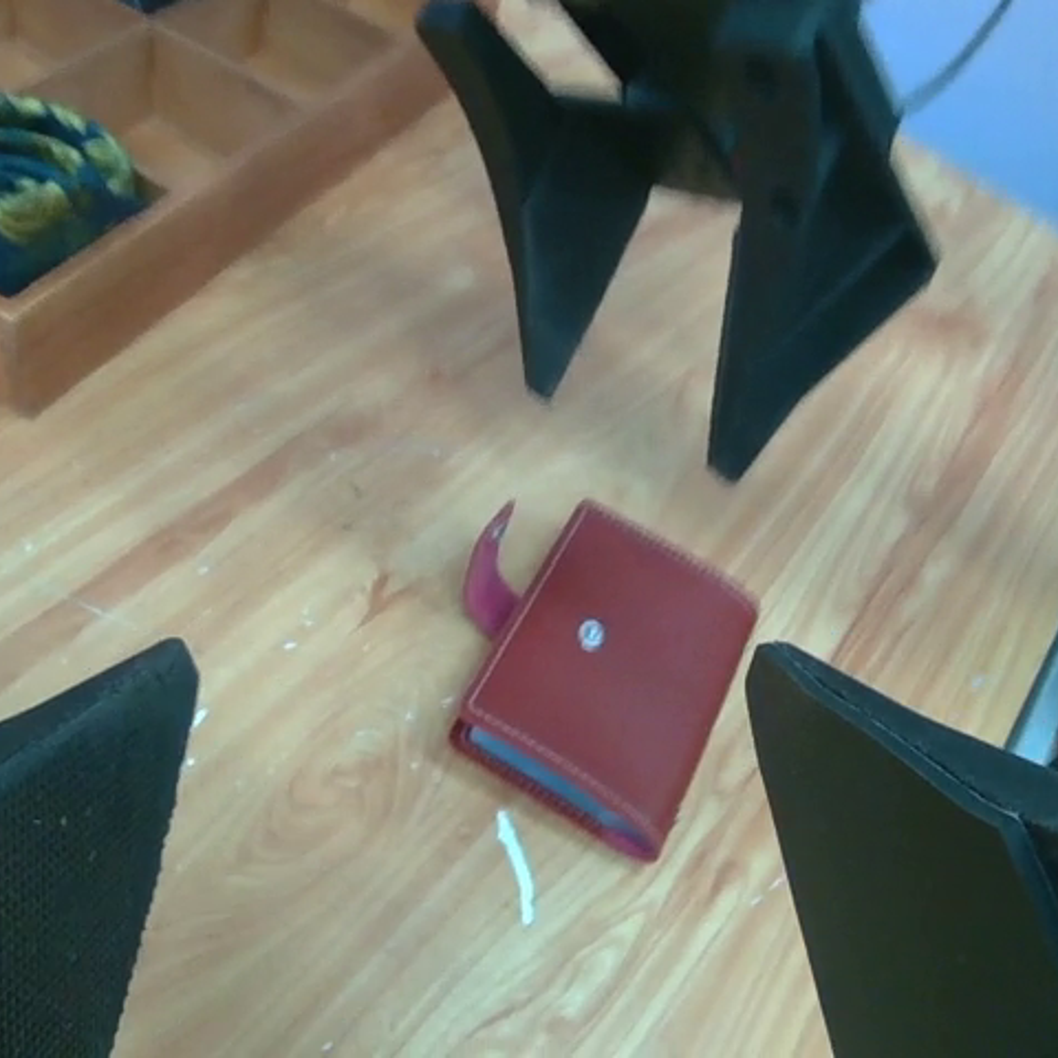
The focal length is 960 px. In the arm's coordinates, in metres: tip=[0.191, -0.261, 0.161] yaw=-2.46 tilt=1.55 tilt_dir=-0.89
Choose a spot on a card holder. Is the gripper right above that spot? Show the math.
Card holder: pixel (600, 684)
Spot straight below the gripper: (360, 936)
Gap right in the image ≈ 0.065 m
Gap up in the image ≈ 0.076 m
Image right, in the arm's axes = (cos(yaw), sin(yaw)) = (cos(-2.46), sin(-2.46)) = (-0.777, -0.630)
Image up, in the arm's axes = (-sin(yaw), cos(yaw)) = (0.630, -0.777)
Move = gap right × image right + gap up × image up = 0.065 × (-0.777, -0.630) + 0.076 × (0.630, -0.777) = (-0.003, -0.100) m
Target = tip + move = (0.191, -0.261) + (-0.003, -0.100) = (0.188, -0.361) m
Length of the move = √((-0.003)² + (-0.100)²) = 0.100 m
Lined up (within 0.02 m)? 0.100 ≥ 0.02, so no
